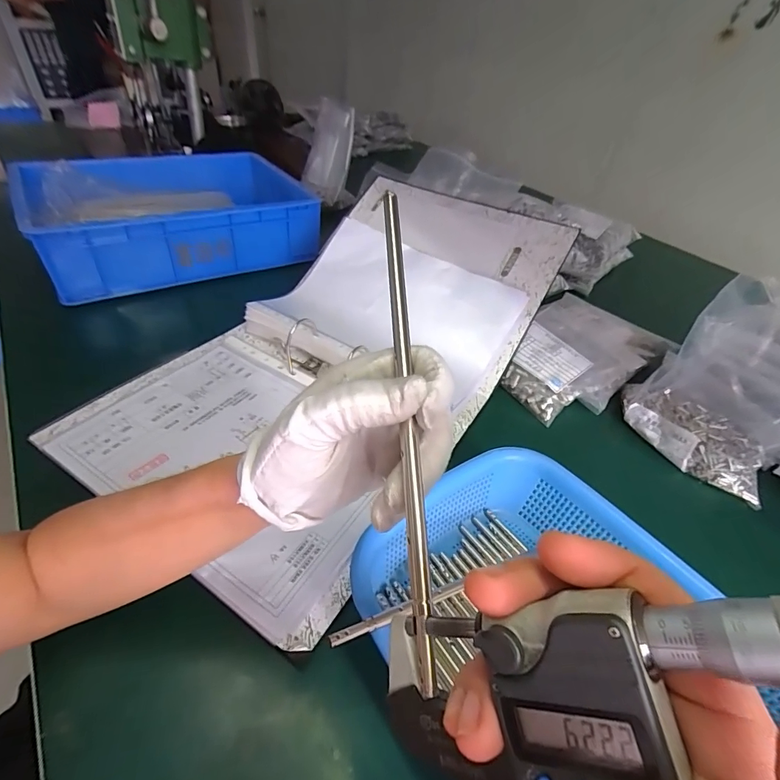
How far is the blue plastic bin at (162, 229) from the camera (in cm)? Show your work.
Edges: (19, 231), (320, 217)
Real size ≈ 50.7 cm
Apparent size = √((320 - 19)² + (231 - 217)²) = 301 px
Focal length ≈ 410 px
Depth = focal length · real size / apparent size = 410 · 50.7 / 301 = 69.1 cm
